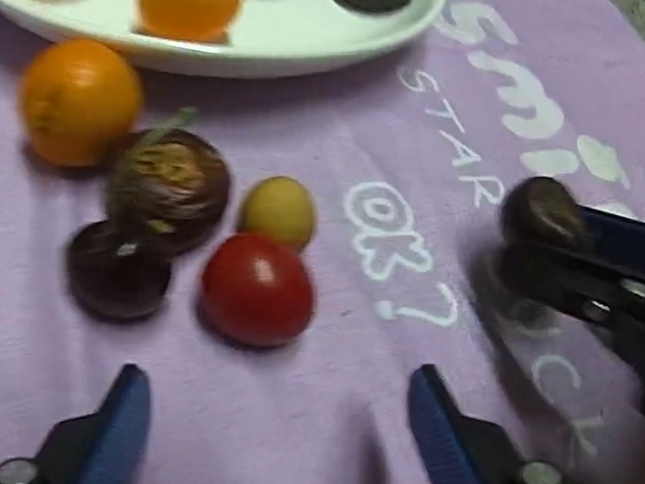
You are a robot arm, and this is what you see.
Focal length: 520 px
Input: how wide the red tomato at pixel column 256, row 284 is?
Output: ~3.1 cm
Input: What distance separates the white plate from the camera?
Output: ~22.3 cm
Input: Checking: how far is the red tomato at pixel column 256, row 284 from my camera right now?
Output: ~13.6 cm
